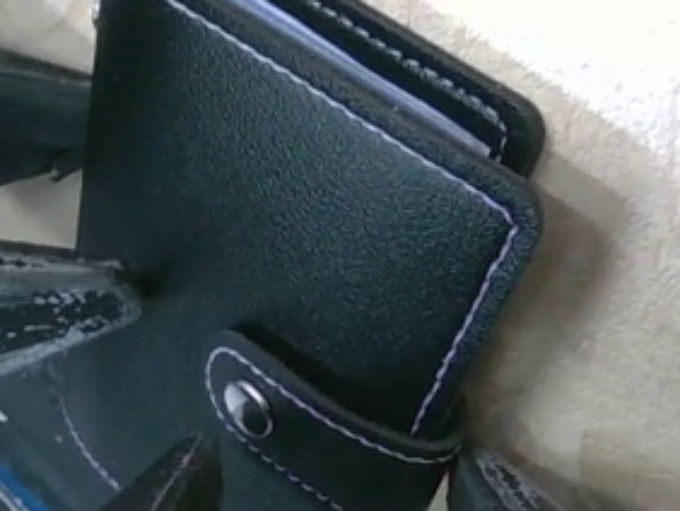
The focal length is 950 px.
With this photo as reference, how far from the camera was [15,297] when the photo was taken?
0.14m

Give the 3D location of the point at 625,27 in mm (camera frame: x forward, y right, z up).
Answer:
(112, 33, 26)

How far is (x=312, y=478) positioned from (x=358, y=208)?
4.4 cm

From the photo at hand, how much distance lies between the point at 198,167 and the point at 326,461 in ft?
0.15

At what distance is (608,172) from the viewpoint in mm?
118

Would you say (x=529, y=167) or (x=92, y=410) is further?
(x=92, y=410)

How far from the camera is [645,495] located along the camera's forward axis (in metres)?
0.13

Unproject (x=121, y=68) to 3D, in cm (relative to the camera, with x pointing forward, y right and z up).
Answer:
(14.0, -3.2, 2.7)

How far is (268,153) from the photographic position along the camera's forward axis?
0.420ft

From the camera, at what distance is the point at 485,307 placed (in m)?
0.12

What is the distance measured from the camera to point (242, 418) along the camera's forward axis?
146mm

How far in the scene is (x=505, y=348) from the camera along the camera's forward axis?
0.14m

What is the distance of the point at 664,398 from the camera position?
0.403 feet

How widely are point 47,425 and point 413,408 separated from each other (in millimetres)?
134

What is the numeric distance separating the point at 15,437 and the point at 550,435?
0.520 ft

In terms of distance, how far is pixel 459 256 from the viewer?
115 mm

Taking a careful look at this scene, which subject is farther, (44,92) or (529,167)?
(44,92)

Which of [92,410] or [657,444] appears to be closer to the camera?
[657,444]

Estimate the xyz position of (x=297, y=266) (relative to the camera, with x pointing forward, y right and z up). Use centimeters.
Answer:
(13.1, -0.6, -0.2)

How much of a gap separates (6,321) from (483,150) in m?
0.08

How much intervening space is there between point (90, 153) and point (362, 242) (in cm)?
5.4
